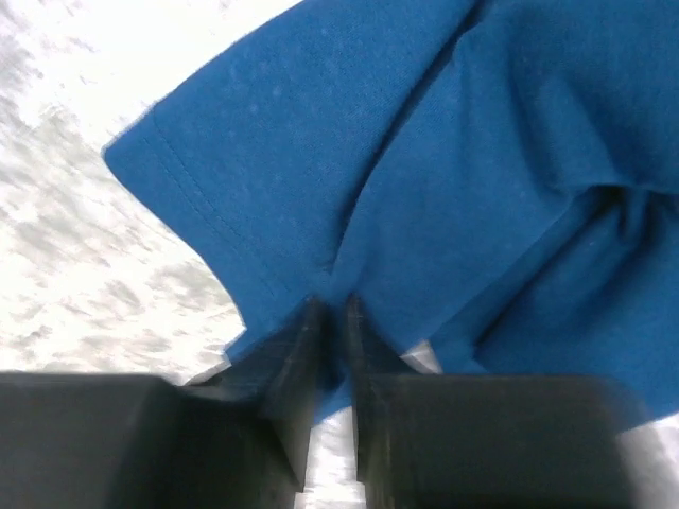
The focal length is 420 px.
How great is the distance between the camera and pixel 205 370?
0.673ft

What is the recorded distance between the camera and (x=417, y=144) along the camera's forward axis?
129 mm

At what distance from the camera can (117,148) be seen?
5.79 inches

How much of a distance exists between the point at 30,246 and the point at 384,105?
0.17m

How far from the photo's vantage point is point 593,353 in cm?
14.6

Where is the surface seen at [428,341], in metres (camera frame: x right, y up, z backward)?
(0.037, -0.041, -0.190)

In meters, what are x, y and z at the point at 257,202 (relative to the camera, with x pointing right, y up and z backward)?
(-0.031, 0.018, -0.145)

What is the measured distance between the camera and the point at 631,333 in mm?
144

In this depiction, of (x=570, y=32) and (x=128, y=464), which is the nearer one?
(x=128, y=464)

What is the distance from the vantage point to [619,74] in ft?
0.33

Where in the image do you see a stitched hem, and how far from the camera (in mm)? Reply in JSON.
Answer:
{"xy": [196, 217], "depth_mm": 152}

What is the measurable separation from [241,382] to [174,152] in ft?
0.33

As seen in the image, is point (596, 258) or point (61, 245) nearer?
point (596, 258)

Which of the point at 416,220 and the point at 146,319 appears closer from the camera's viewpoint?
the point at 416,220

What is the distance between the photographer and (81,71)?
0.16m

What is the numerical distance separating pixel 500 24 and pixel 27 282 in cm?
22.0

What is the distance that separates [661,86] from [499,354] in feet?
0.35

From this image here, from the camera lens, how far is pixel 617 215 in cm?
15.0
